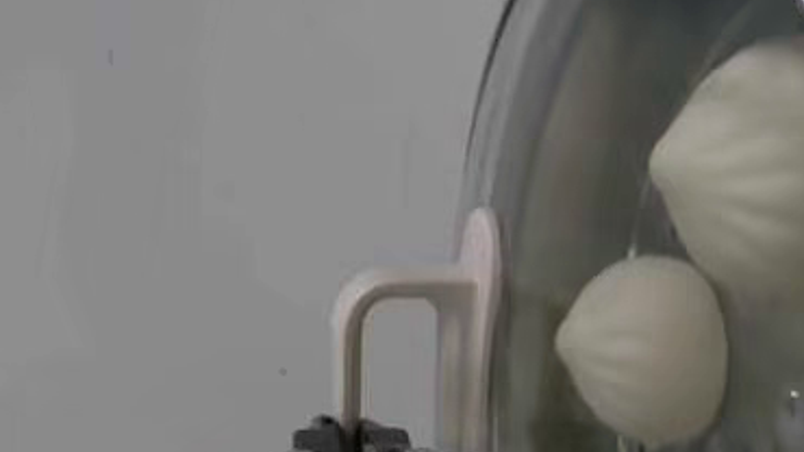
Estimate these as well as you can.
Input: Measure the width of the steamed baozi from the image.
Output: 0.06 m
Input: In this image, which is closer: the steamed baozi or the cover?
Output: the cover
